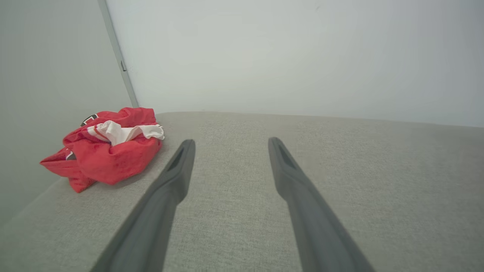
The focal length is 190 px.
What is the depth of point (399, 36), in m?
0.495
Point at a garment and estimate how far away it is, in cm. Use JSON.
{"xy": [106, 150], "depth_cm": 26.3}
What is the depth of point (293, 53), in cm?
57.0
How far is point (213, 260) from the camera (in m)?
0.184
